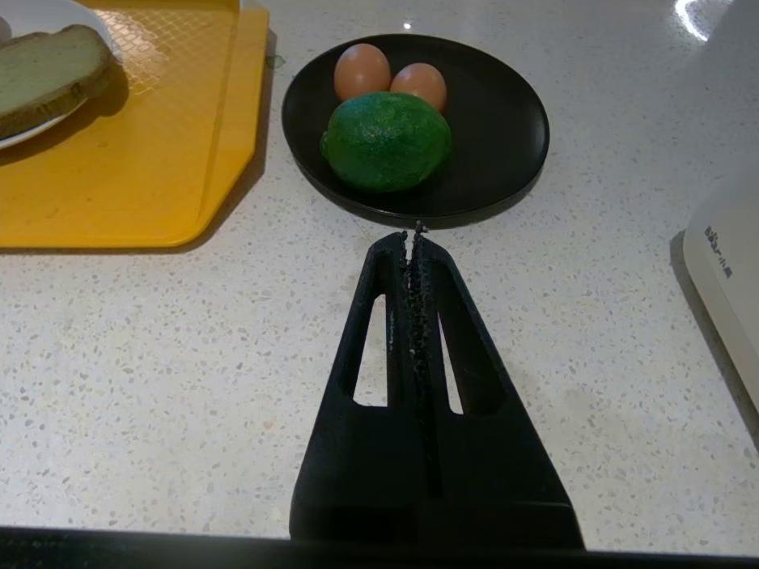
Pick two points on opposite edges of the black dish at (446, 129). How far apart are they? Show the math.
Actual size ~ 19.8 cm
Opposite edges: (282, 120), (549, 136)
Size in the image = sqrt((549 - 282)**2 + (136 - 120)**2) = 267 px
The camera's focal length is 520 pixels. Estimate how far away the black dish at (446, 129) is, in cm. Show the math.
Distance from the camera = focal length * actual size / size in the image = 520 * 19.8 / 267 = 38.6 cm
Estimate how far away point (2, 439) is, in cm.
27.2
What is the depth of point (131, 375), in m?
0.293
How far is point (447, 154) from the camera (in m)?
0.338
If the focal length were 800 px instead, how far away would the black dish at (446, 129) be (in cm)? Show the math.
Distance from the camera = focal length * actual size / size in the image = 800 * 19.8 / 267 = 59.3 cm
